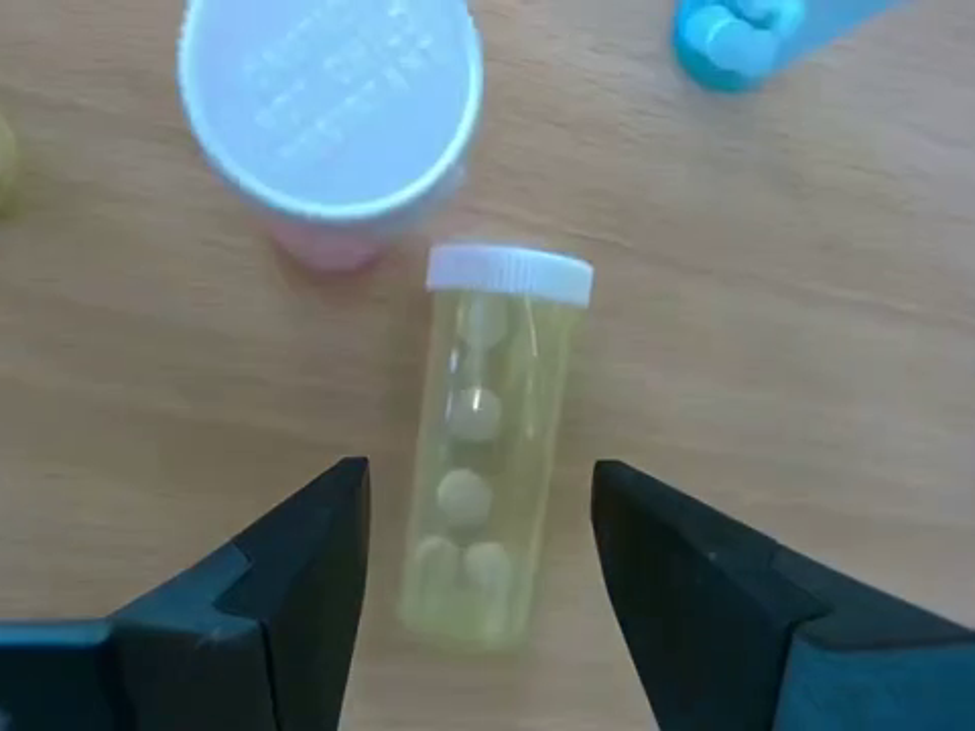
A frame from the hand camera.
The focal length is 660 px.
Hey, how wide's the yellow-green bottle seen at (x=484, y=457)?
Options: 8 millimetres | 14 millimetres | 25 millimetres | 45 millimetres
25 millimetres
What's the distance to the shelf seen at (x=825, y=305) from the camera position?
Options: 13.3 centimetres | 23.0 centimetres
13.3 centimetres
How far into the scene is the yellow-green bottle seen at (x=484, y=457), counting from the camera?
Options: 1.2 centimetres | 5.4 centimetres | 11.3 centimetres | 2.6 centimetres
11.3 centimetres
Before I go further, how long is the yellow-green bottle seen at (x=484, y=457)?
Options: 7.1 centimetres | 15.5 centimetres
7.1 centimetres
